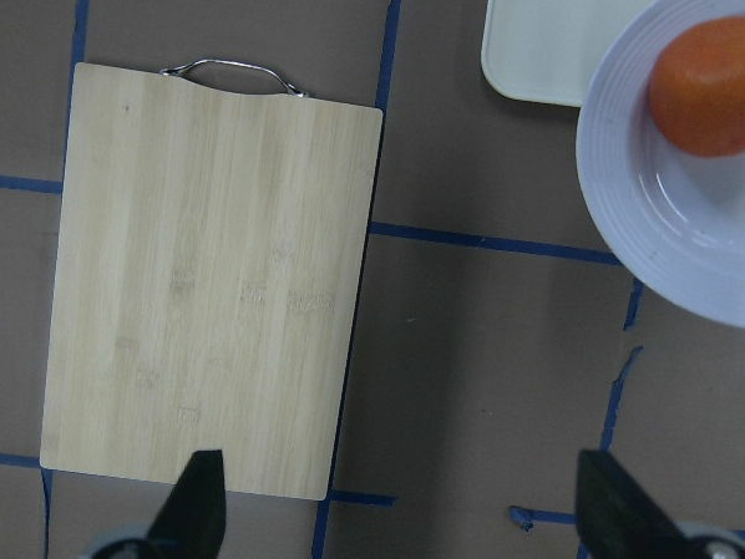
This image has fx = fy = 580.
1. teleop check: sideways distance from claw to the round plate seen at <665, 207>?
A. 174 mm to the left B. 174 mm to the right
B.
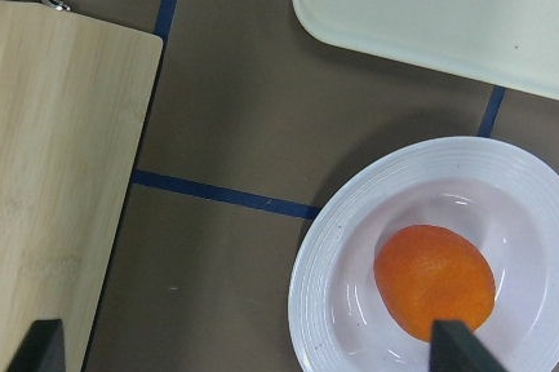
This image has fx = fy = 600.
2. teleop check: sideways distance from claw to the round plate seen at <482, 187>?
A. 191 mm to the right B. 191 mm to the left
A.
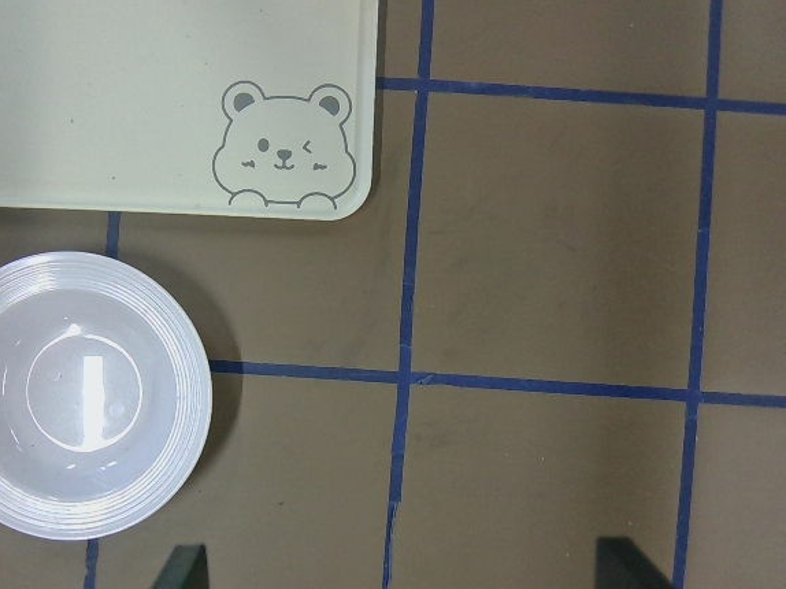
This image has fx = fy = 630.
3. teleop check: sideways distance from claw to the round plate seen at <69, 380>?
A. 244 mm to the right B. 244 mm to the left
B.
